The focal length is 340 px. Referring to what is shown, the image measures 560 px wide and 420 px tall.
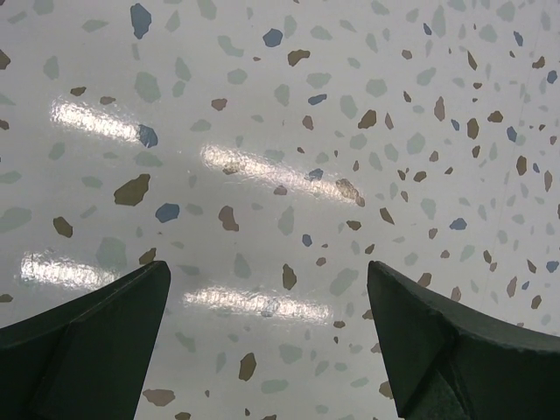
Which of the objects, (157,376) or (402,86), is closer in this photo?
(157,376)

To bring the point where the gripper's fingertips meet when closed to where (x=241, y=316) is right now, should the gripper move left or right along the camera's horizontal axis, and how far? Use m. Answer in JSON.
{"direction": "left", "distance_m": 0.023}

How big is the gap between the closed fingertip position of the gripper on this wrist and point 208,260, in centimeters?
9.8

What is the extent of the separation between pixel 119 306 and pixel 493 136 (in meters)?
0.341

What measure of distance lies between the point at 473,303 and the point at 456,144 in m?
0.148

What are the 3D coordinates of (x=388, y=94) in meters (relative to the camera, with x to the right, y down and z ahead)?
(0.084, -0.096, 0.278)

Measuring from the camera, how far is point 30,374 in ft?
0.219

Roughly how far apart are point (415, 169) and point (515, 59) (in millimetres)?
159

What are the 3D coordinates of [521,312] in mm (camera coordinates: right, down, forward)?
(235, 100, 336)

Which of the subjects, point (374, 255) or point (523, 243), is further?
point (523, 243)

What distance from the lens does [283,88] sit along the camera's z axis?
0.815ft

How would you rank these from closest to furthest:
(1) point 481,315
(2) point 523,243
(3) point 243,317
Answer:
(1) point 481,315 → (3) point 243,317 → (2) point 523,243

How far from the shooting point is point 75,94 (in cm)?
20.6

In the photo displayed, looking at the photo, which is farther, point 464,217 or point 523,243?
point 523,243

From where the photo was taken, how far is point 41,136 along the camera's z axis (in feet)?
0.658

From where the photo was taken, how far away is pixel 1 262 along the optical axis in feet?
0.644

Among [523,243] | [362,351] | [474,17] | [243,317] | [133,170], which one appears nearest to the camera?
[133,170]

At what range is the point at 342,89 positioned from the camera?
0.867ft

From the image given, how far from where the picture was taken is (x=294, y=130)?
25.2cm

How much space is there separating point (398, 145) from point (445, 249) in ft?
0.339

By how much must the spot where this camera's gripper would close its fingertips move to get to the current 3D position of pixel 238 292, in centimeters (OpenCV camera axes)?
(-2.5, 3.2, 9.5)

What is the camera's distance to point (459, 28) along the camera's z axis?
11.80 inches

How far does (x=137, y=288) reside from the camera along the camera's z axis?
0.115m

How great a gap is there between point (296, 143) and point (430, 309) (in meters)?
0.183

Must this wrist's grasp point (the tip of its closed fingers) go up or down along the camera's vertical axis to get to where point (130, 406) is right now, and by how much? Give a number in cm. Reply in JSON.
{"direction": "down", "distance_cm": 3.9}

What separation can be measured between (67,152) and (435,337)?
21.9 cm

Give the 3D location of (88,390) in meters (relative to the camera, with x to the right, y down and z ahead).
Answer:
(-0.051, 0.046, 0.086)
